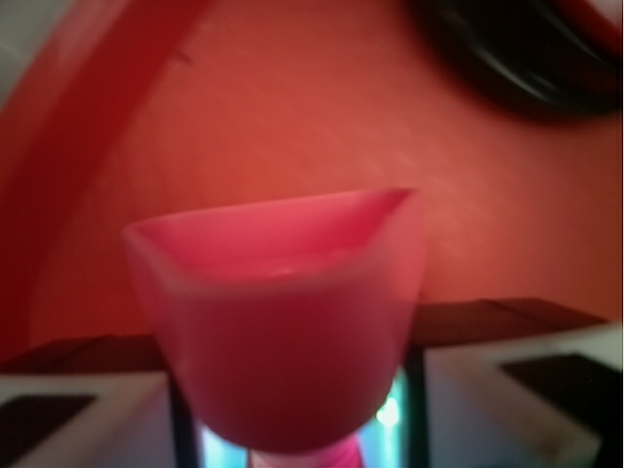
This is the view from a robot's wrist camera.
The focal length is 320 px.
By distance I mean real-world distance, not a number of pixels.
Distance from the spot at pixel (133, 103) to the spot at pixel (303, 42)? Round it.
4 cm
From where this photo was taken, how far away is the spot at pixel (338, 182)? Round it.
8 cm
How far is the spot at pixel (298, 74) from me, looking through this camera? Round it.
8 cm
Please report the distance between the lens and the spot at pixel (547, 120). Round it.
8 cm
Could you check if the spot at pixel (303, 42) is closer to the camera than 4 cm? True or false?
False
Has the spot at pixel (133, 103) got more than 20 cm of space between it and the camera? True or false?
False
